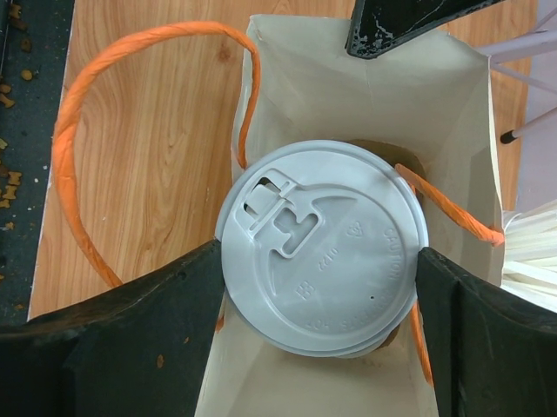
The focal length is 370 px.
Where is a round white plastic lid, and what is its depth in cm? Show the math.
Position in the image: (321, 232)
Edge pixels: (296, 353), (342, 143)
Size in pixels = sqrt((342 - 296)^2 + (353 - 143)^2) = 215 px
Real size ≈ 8.3 cm
Distance from the camera = focal length * real size / size in pixels = 370 * 8.3 / 215 = 14.3 cm
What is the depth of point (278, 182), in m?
0.140
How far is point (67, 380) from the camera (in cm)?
6.2
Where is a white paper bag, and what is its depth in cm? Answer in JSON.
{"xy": [406, 99], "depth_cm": 20.8}
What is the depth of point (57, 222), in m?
0.274
